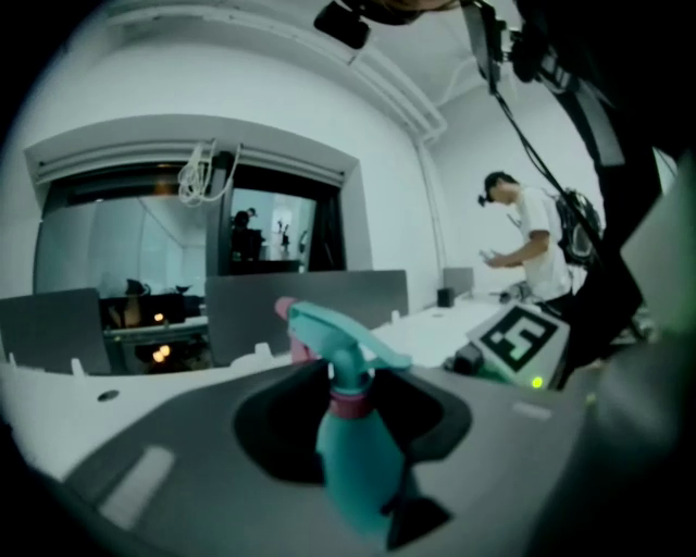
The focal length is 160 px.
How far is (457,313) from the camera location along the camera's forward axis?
733mm

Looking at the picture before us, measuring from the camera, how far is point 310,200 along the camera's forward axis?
4.204ft

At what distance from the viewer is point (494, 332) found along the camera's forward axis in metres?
0.12

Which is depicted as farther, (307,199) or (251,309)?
(307,199)

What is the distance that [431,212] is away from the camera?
1592mm

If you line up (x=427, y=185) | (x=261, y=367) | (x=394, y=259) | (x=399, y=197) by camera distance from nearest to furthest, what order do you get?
(x=261, y=367), (x=394, y=259), (x=399, y=197), (x=427, y=185)

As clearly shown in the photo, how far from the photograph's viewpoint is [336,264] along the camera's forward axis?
45.59 inches

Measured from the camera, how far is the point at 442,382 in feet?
0.19

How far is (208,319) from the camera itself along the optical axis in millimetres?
334

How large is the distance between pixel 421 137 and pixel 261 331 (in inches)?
99.45

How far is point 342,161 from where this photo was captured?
941 millimetres

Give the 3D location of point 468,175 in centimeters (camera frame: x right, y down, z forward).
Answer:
(134.4, -117.9, 143.0)

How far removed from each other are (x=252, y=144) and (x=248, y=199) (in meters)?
0.40

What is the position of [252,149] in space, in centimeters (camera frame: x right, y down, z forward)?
(-53.6, -71.9, 68.4)

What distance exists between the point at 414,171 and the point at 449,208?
23.83 inches

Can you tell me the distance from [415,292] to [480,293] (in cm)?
68.5

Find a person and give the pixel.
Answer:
(533, 239)

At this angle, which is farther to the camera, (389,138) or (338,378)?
(389,138)
